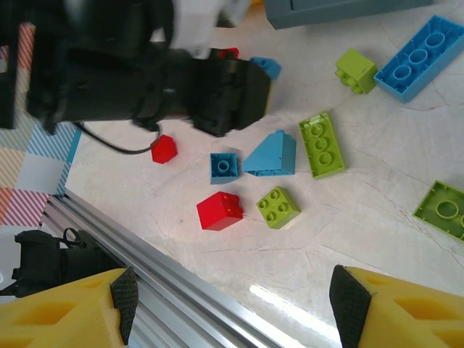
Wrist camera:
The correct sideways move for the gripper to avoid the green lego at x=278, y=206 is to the left.
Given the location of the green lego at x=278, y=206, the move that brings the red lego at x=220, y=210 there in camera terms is 5.9 centimeters right, 0.8 centimeters up and 3.3 centimeters back.
